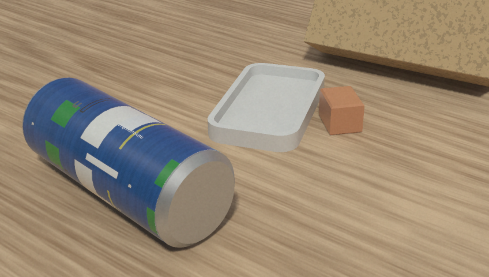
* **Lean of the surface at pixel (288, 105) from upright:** 90°
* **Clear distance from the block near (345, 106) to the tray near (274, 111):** 0.004m
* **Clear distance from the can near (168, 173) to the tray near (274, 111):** 0.049m
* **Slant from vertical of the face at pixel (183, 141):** 78°
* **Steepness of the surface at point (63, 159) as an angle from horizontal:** 88°
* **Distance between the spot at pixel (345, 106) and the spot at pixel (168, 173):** 0.156m
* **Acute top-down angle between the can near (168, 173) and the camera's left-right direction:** 44°
